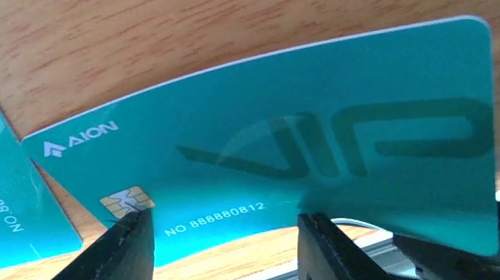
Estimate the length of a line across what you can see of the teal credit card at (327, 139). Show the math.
Actual size ≈ 10.3 cm
Endpoints: (26, 149), (493, 135)
Size in pixels = sqrt((493 - 26)^2 + (149 - 135)^2) = 467 px
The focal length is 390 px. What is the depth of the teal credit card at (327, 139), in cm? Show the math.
Depth = focal length * actual size / size in pixels = 390 * 10.3 / 467 = 8.6 cm
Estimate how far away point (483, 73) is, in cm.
8.2
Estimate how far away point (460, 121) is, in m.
0.09
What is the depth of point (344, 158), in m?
0.09
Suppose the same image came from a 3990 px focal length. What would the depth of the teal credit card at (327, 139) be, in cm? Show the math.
Depth = focal length * actual size / size in pixels = 3990 * 10.3 / 467 = 88.0 cm
